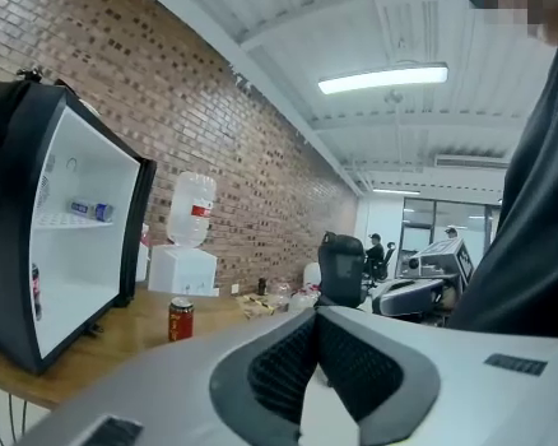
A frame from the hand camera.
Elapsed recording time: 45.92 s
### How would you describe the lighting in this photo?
The room is brightly and evenly lit, with a fluorescent fixture glowing on the ceiling.

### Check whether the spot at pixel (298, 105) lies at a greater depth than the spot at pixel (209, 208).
yes

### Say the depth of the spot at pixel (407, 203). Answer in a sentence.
It's about 13.6 feet away.

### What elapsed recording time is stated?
45.92 s

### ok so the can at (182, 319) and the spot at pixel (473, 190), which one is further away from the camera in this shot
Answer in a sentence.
That would be the spot at pixel (473, 190).

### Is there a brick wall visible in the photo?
Yes, a brick wall is visible in the photo.

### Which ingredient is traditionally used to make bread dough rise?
Yeast

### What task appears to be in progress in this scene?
The task appears to involve placing drinks into, or taking them out of, a small open refrigerator.

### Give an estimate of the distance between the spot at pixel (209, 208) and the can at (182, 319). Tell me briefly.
2.7 feet or so.

